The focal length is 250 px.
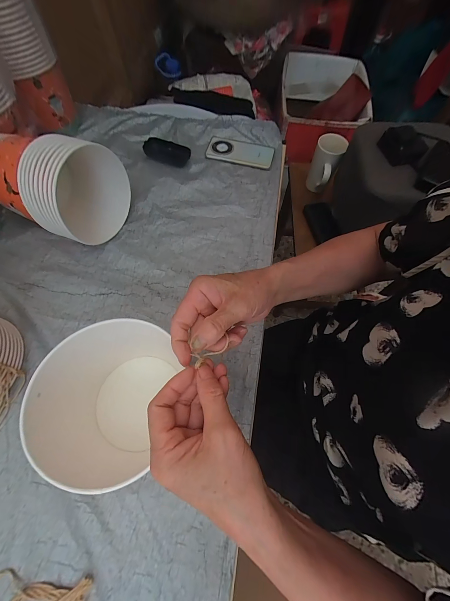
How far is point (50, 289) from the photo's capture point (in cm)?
44.1

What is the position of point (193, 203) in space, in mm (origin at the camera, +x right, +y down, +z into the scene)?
(-67, -209, 535)

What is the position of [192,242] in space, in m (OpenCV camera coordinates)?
(-0.065, -0.116, 0.499)

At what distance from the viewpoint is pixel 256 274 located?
10.63 inches

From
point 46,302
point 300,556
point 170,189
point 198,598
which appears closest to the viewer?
point 300,556

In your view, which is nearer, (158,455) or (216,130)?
(158,455)

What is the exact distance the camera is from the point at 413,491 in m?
0.200

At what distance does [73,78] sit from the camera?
0.869m

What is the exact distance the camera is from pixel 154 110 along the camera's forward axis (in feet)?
2.194

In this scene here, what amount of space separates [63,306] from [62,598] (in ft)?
1.222

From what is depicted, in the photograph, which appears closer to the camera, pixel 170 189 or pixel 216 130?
pixel 170 189

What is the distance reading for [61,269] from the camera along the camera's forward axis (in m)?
0.460

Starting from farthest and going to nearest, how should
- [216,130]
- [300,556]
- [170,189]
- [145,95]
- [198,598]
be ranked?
[145,95]
[216,130]
[170,189]
[198,598]
[300,556]

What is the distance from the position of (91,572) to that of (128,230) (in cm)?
51.1

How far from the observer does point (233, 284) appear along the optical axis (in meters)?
0.257

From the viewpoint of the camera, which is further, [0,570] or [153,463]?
[0,570]

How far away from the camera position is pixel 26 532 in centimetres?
30.9

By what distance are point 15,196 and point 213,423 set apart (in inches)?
18.10

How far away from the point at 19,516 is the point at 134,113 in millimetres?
838

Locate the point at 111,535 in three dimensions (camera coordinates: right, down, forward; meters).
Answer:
(-0.141, 0.294, 0.310)

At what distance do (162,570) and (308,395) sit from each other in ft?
0.942

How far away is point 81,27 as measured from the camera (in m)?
0.755

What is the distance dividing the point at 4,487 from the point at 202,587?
0.282m
